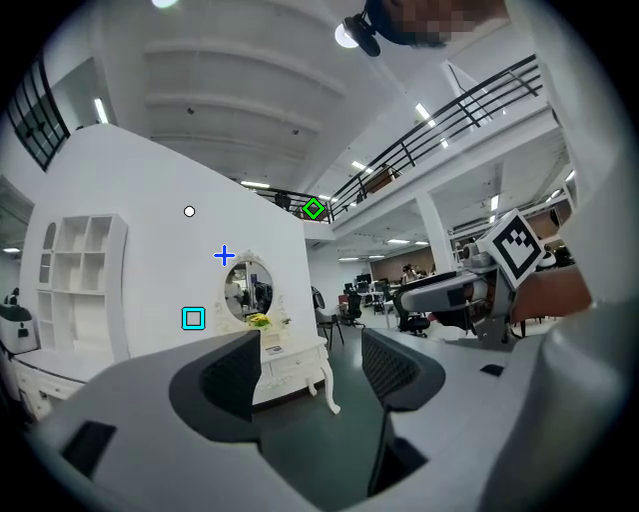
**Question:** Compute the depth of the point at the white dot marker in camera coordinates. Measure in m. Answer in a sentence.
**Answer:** The range from the camera to the point at the white dot marker is 1.15 m.

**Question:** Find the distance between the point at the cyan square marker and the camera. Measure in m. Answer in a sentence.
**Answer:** From where the picture was taken, the point at the cyan square marker is about 1.00 m away.

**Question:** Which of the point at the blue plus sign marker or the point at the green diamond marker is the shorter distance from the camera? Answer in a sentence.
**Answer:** Of the point at the blue plus sign marker and the point at the green diamond marker, the shallower in depth is the point at the blue plus sign marker.

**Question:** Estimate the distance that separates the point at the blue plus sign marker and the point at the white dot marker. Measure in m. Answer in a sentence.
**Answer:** The real-world distance between the point at the blue plus sign marker and the point at the white dot marker is approximately 0.57 m.

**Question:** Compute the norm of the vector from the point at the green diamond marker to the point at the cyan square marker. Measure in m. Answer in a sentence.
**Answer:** In the real scene, the point at the green diamond marker and the point at the cyan square marker are separated by 3.77 m, point to point.

